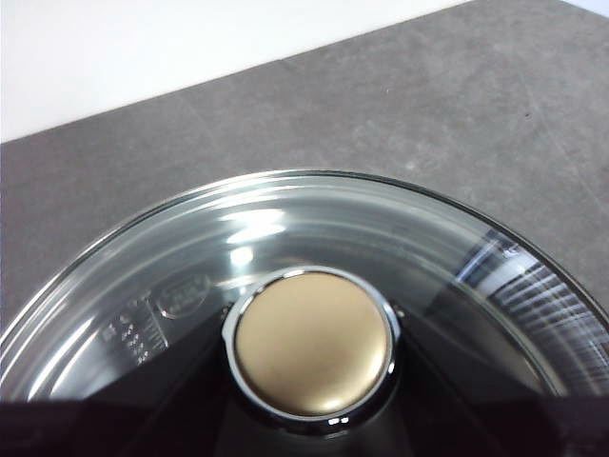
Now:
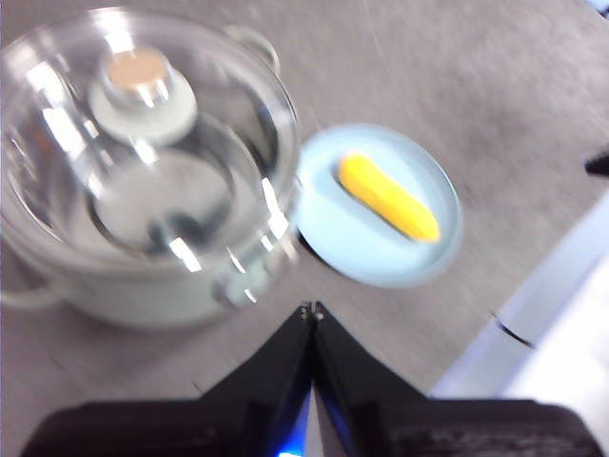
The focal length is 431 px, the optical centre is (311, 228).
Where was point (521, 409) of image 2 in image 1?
on the gripper
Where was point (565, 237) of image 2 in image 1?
out of view
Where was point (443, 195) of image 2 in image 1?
out of view
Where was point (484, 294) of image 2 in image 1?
out of view
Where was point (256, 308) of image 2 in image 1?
out of view
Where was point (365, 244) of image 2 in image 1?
out of view
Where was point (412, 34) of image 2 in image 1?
out of view
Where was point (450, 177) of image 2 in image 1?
out of view
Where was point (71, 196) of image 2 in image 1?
out of view
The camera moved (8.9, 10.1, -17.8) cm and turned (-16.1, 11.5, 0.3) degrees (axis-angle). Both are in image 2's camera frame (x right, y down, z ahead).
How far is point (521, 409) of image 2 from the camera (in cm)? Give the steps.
Same point in image 1: it moves with the camera, so can't triangulate
Estimated depth: about 5.6 cm
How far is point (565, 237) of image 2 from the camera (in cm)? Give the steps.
Same point in image 1: out of view, so can't triangulate
Estimated depth: about 53.5 cm
